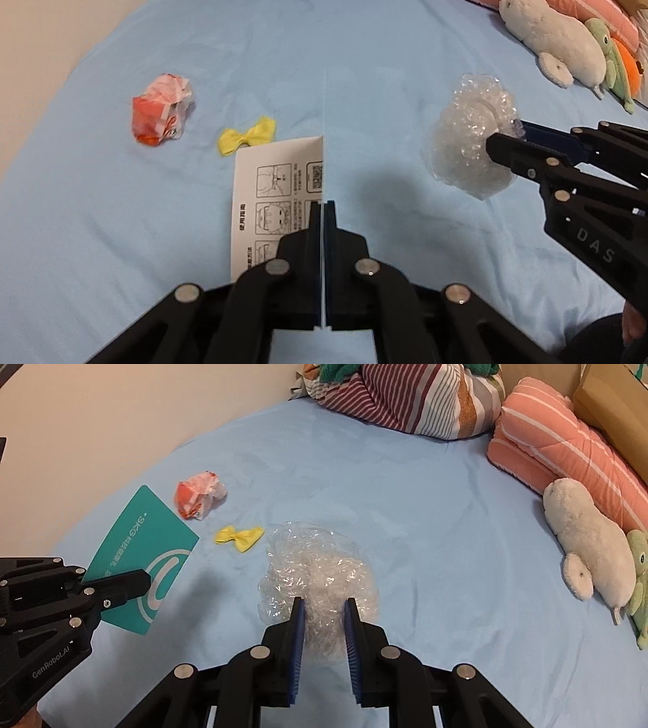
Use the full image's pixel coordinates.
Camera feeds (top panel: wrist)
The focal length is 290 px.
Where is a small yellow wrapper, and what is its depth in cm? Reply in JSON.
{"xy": [248, 133], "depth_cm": 31.6}
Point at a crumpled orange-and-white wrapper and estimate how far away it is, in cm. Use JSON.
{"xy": [161, 109], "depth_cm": 28.2}
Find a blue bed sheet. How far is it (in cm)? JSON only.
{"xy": [320, 44], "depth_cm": 42.1}
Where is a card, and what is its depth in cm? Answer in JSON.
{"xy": [274, 195], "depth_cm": 15.4}
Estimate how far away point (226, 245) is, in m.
0.249
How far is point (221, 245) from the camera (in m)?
0.248
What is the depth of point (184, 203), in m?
0.269
